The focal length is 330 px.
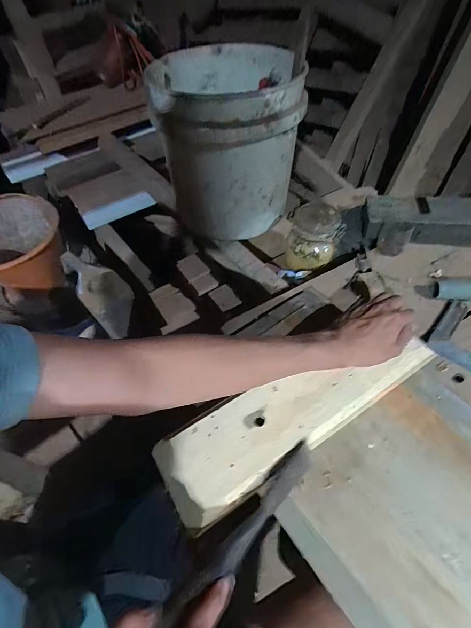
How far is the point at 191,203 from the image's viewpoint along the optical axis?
68.9cm

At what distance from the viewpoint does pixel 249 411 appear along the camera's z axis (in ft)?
1.30

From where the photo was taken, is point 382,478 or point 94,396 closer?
point 94,396

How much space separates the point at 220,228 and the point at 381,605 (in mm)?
626

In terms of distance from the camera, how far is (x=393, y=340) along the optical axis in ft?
1.35

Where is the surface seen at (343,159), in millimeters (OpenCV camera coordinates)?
(342, -487, 1031)

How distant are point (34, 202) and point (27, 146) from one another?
0.27m

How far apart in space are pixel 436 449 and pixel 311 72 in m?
1.22

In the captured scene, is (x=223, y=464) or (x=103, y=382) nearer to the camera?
(x=103, y=382)

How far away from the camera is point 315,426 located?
1.249ft

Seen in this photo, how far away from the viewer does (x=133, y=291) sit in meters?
0.93

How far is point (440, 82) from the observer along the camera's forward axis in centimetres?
75.6

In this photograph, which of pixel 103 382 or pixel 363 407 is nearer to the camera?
pixel 103 382

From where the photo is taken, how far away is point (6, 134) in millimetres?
1100

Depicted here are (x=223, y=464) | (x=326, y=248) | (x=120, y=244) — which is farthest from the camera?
(x=120, y=244)

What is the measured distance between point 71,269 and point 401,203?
78.4cm

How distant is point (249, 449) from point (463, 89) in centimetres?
90.4

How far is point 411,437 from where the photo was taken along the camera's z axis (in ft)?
1.29

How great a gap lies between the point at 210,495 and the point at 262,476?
0.195 ft

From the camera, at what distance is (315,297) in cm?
55.4

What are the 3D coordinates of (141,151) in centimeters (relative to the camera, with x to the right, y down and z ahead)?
(-31.4, -54.1, 108.7)

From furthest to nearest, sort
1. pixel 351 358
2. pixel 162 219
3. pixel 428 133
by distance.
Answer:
pixel 162 219
pixel 428 133
pixel 351 358

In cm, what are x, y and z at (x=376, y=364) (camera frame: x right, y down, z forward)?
(18.2, 6.6, 42.1)
